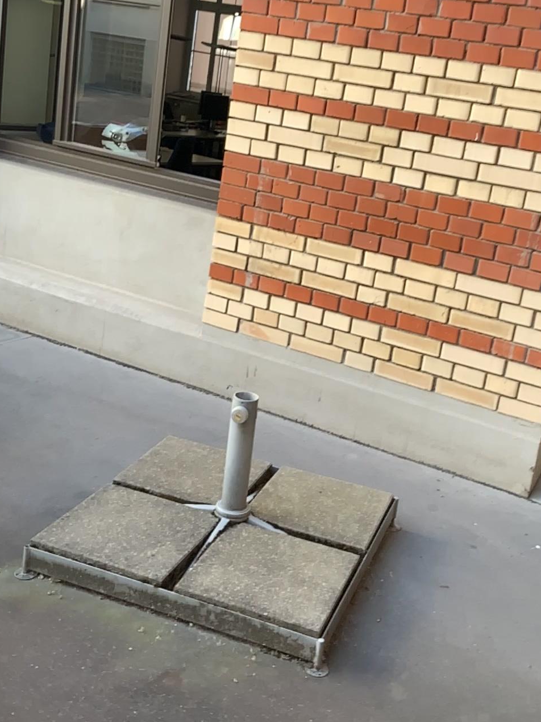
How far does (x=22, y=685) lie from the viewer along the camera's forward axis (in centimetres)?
214

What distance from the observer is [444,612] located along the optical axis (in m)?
2.63

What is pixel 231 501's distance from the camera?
2806 millimetres

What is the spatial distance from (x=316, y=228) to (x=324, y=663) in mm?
1879

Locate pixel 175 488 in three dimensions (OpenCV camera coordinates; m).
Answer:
(-0.29, 0.40, 2.87)

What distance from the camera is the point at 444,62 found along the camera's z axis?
3.29 metres

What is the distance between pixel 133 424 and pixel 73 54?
206 centimetres

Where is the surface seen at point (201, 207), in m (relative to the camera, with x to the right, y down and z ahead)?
(-0.31, -0.69, 4.08)

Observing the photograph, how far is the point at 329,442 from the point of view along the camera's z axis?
3705mm

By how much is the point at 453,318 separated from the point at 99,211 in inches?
74.1

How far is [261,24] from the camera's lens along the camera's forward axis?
3.65 metres

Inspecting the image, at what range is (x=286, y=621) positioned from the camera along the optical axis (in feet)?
7.74

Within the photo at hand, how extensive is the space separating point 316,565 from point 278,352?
4.75ft

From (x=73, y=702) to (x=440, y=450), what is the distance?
6.27ft

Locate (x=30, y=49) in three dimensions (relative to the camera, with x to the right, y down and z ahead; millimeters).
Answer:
(-1275, -1658, 4844)

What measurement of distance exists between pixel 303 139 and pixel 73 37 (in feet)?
5.16

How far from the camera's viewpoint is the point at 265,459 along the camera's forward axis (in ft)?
11.6

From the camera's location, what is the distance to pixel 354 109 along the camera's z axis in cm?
351
